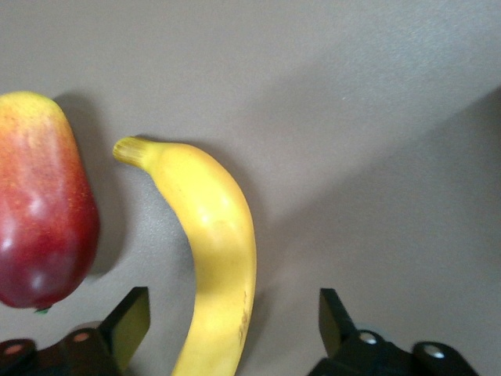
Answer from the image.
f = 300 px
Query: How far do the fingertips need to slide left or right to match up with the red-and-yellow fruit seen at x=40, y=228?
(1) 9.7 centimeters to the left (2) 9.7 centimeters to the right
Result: (1)
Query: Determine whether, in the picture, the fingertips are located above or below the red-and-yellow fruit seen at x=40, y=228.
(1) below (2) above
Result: (1)
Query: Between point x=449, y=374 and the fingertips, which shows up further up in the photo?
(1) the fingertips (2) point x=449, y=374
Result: (1)
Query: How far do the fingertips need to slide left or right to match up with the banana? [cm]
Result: 1.2 centimeters to the left.
